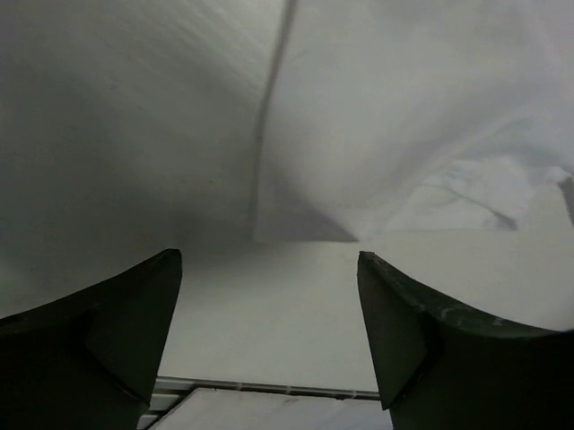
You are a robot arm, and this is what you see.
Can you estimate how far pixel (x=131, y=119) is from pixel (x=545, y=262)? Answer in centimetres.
32 centimetres
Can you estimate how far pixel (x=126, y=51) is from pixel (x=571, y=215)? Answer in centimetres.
29 centimetres
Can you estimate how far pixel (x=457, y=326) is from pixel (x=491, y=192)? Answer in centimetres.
15 centimetres
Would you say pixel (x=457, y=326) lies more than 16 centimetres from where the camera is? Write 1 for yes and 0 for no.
0
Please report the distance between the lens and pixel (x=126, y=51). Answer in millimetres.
98 millimetres
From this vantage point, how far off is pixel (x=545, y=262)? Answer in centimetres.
28 centimetres
